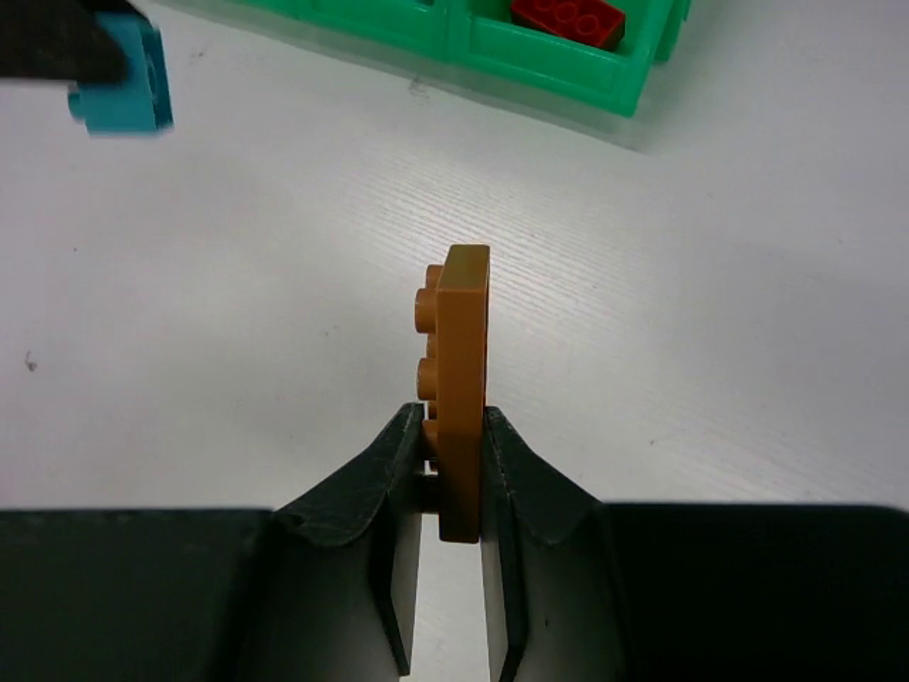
<question>If the two objects were slid sideways until they lined up along the camera's line of sight, which would be blocked from view, the orange-brown lego at (452, 304) or the red lego at (591, 22)?
a) the red lego
b) the orange-brown lego</question>
<answer>a</answer>
<question>Imagine a barrier running down the left edge of the frame. Which would be nearer to it sideways, the red lego at (591, 22) or the orange-brown lego at (452, 304)?
a) the orange-brown lego
b) the red lego</question>
<answer>a</answer>
<question>If the arm slides the orange-brown lego at (452, 304) to the left in the image, does that move it toward or away from the red lego at (591, 22)?
a) toward
b) away from</question>
<answer>b</answer>
<question>Suppose the image is mirrored top-to-bottom; is the red lego at (591, 22) then positioned lower in it than the orange-brown lego at (452, 304)?
a) no
b) yes</question>
<answer>b</answer>
